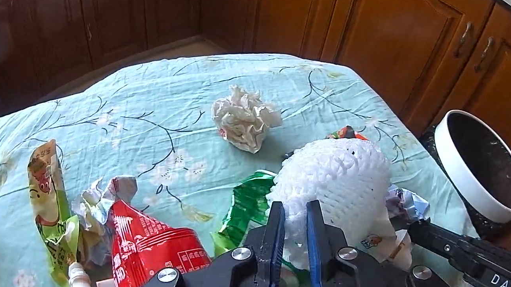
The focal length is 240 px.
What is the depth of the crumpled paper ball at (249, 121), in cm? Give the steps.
Real size ≈ 5.7 cm
Edges: (221, 98), (266, 136)
Apparent size = √((266 − 221)² + (136 − 98)²) = 59 px
Depth = focal length × real size ÷ apparent size = 240 × 5.7 ÷ 59 = 23.2 cm
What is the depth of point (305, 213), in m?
0.11
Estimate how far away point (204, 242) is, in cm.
16.9
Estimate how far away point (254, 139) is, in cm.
23.0
